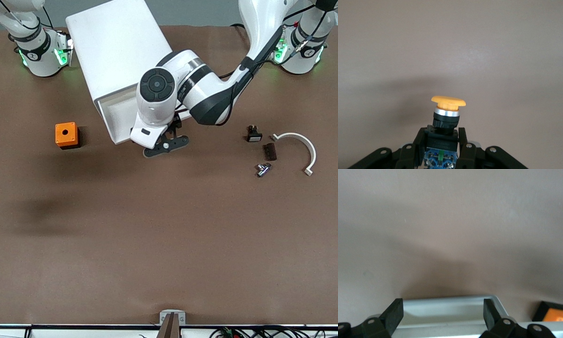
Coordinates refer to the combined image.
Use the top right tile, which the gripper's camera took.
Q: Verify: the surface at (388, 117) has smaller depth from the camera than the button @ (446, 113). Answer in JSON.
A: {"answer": false}
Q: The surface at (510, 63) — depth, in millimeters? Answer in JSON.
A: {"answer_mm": 372}
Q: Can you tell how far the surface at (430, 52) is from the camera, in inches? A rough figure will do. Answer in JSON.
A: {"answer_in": 14}
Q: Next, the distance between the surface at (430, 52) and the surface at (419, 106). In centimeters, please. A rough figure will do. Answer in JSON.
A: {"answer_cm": 15}
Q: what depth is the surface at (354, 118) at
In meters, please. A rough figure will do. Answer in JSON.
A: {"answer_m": 0.36}
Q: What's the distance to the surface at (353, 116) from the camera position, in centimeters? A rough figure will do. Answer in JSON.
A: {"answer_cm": 36}
